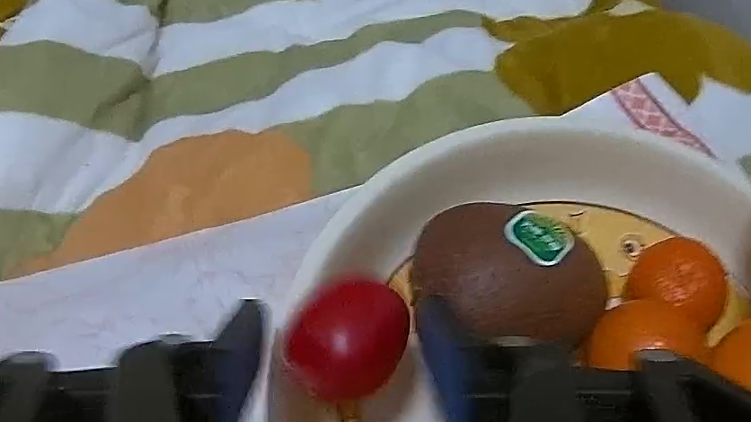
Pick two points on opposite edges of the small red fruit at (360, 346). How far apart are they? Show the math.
Actual span ≈ 2.8 cm
Opposite edges: (297, 314), (398, 365)
Span in pixels = √((398 - 297)² + (365 - 314)²) = 113 px
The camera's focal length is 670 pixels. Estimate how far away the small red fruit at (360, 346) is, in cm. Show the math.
Distance from the camera = focal length · actual span / span in pixels = 670 · 2.8 / 113 = 16.6 cm
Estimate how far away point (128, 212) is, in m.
0.428
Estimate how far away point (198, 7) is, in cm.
61.9
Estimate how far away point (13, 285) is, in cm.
24.9
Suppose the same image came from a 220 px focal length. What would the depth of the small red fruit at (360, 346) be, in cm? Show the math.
Distance from the camera = focal length · actual span / span in pixels = 220 · 2.8 / 113 = 5.5 cm
